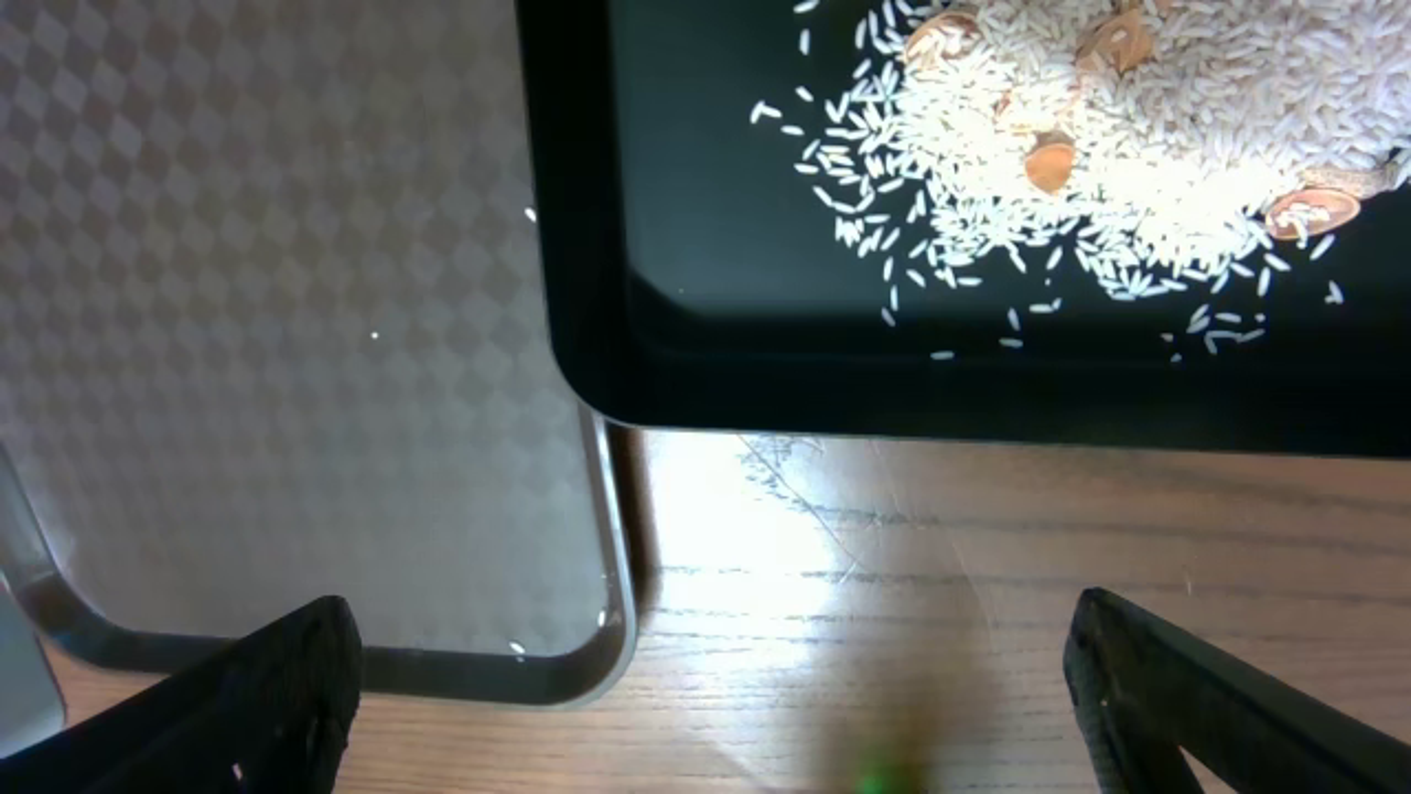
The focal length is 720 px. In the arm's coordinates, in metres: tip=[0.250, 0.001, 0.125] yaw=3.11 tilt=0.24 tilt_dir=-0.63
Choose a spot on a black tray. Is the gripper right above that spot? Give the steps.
Black tray: at (717, 329)
Spot straight below the gripper: (784, 396)
Gap right in the image ≈ -0.023 m
Gap up in the image ≈ 0.014 m
Image right, in the arm's axes = (cos(yaw), sin(yaw)) = (cos(3.11), sin(3.11)) = (-1.000, 0.032)
Image up, in the arm's axes = (-sin(yaw), cos(yaw)) = (-0.032, -1.000)
Move = gap right × image right + gap up × image up = -0.023 × (-1.000, 0.032) + 0.014 × (-0.032, -1.000) = (0.023, -0.015) m
Target = tip + move = (0.250, 0.001) + (0.023, -0.015) = (0.273, -0.014) m
Length of the move = √(0.023² + (-0.015)²) = 0.027 m
Lined up (within 0.02 m)? 0.027 ≥ 0.02, so no
